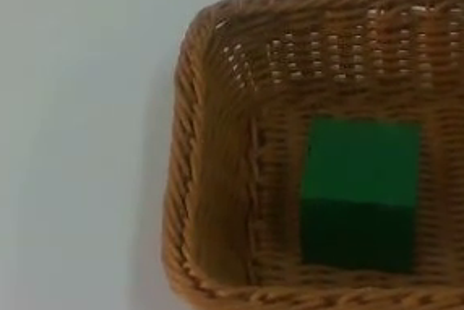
> Width of the green cube @ 359,189 please.
48 millimeters
